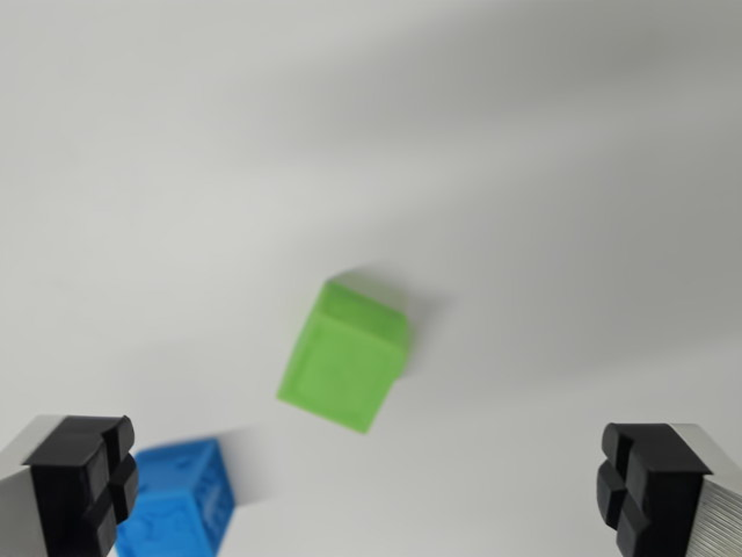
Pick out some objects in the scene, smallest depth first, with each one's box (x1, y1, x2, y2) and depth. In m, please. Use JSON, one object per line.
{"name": "green block", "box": [278, 282, 409, 433], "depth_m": 0.304}
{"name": "blue block", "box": [116, 439, 234, 557], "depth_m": 0.336}

